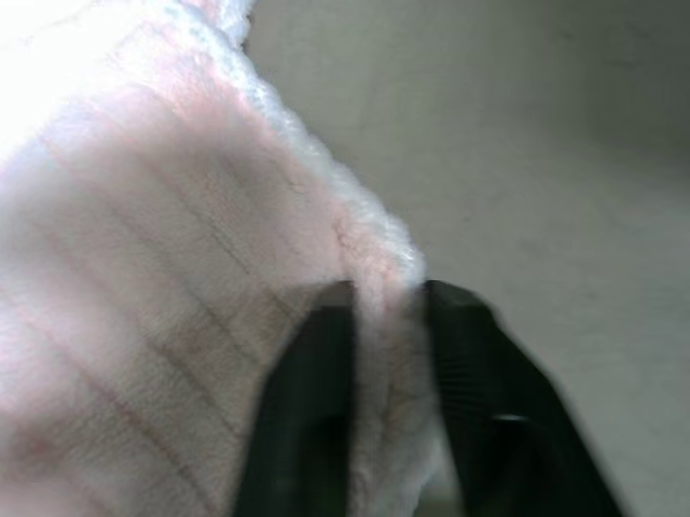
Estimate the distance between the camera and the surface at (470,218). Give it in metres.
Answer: 0.110
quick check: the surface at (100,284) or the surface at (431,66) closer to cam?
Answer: surface at (100,284)
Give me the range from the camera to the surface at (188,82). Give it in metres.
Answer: 0.111
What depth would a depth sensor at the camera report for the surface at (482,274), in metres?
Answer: 0.104
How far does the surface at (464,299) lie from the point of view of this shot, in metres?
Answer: 0.100
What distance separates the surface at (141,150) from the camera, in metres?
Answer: 0.106
